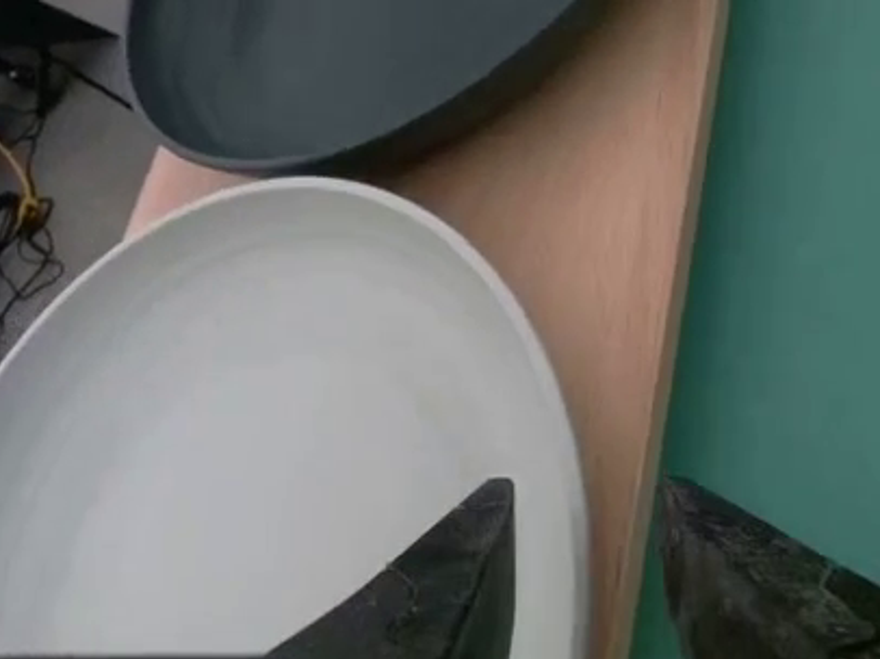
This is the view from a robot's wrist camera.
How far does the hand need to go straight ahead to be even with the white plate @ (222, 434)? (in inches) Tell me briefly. Still 3.3 inches.
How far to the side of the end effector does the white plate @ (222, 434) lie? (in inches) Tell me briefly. Should be 3.8 inches to the left.
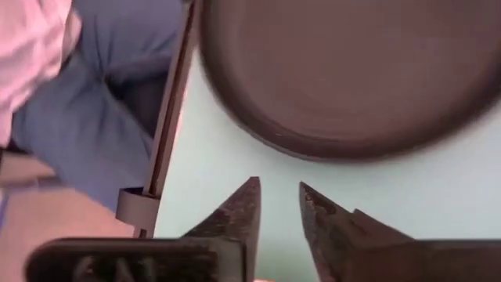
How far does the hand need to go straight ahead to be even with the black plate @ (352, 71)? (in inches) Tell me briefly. Still 3.1 inches.
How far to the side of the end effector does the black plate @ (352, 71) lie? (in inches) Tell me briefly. Should be 2.2 inches to the right.
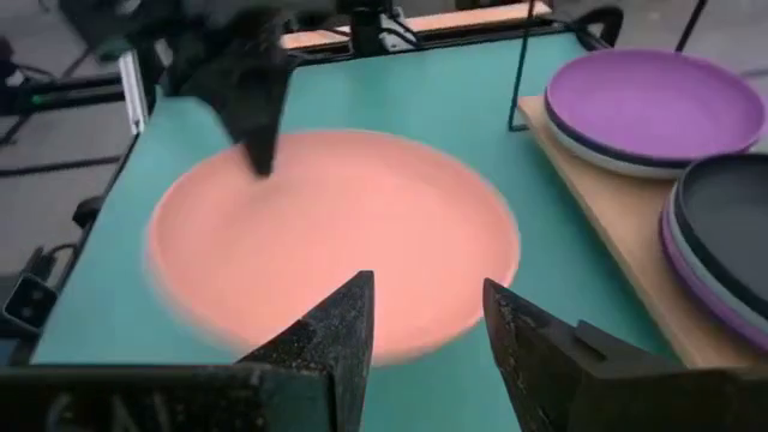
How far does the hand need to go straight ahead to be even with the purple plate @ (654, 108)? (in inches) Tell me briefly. Still 12.0 inches.
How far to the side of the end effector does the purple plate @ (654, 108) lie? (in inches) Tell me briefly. Should be 10.2 inches to the right.
